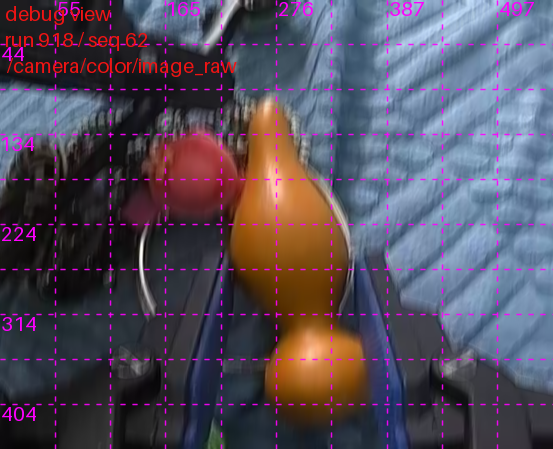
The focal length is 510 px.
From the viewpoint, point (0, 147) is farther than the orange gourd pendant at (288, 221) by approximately three inches.
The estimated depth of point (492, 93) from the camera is six inches.
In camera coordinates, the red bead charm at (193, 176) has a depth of five inches.
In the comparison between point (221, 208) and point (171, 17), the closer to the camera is point (221, 208).
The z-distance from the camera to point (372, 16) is seven inches.
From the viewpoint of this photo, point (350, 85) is six inches away.
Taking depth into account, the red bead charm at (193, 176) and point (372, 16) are four inches apart.
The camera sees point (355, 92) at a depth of six inches.
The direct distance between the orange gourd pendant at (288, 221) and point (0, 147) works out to six inches.
